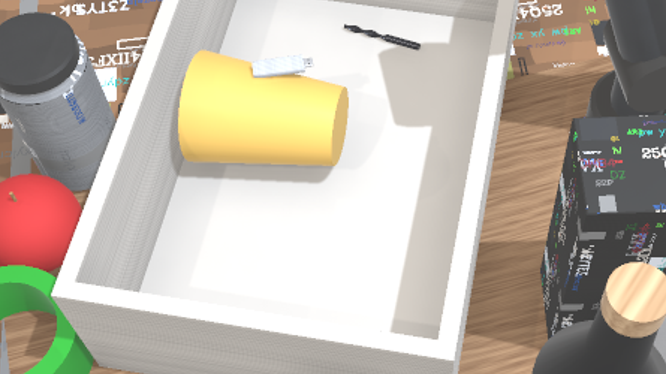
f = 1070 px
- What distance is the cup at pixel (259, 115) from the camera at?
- I'd estimate 811 mm.
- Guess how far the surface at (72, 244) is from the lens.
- I'd say 716 mm.
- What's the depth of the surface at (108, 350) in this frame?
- The depth is 766 mm.
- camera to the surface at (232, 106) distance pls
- Its depth is about 812 mm.
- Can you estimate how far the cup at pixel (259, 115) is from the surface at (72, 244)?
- They're about 175 mm apart.
